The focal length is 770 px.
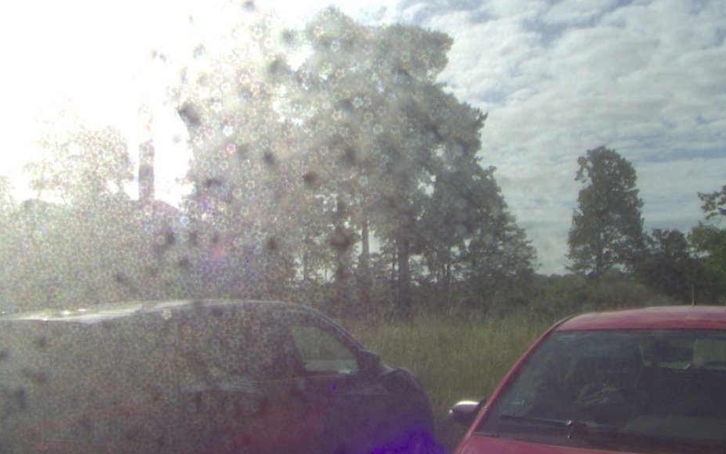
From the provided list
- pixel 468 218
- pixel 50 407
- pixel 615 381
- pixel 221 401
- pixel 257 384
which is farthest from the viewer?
pixel 468 218

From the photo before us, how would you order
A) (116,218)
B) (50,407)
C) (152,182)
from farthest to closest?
(116,218)
(152,182)
(50,407)

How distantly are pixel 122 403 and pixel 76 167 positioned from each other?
69.3m

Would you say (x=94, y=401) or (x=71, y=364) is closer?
(x=94, y=401)

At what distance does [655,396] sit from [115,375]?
2.97 m

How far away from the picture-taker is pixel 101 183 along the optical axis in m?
63.6

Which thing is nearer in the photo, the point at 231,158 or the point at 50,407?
the point at 50,407

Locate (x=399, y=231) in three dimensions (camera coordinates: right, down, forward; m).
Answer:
(2.53, 0.36, 57.80)

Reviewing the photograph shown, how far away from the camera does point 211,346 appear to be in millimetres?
3787

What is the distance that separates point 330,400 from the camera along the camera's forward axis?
450 cm

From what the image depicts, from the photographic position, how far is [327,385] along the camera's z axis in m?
4.63

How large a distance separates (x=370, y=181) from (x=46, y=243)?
107ft

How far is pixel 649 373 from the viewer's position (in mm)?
4449

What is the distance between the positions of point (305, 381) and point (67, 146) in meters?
68.7

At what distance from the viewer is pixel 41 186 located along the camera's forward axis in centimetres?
6644

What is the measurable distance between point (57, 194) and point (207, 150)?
80.8 feet

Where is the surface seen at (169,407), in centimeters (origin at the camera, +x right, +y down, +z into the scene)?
(-85, 76, 328)

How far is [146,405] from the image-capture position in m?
3.27

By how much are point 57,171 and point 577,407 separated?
67.8 m

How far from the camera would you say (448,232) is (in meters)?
48.0

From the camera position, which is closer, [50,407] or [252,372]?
[50,407]

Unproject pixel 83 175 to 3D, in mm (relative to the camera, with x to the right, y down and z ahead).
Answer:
(-24969, -4491, 67151)

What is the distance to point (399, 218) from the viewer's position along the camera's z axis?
5822 cm
